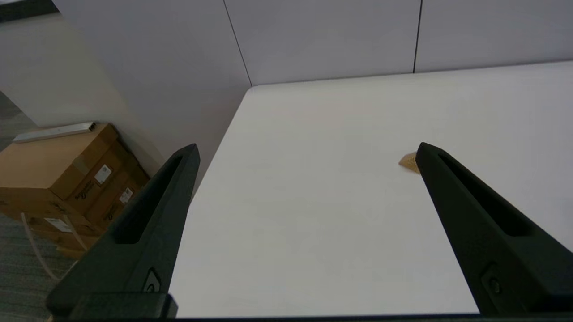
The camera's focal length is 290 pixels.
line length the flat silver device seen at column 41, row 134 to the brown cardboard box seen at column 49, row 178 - 311 millimetres.
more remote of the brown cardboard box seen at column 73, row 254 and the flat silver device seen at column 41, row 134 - The brown cardboard box.
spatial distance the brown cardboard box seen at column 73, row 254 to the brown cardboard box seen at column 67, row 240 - 163 millimetres.
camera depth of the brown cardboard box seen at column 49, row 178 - 891 millimetres.
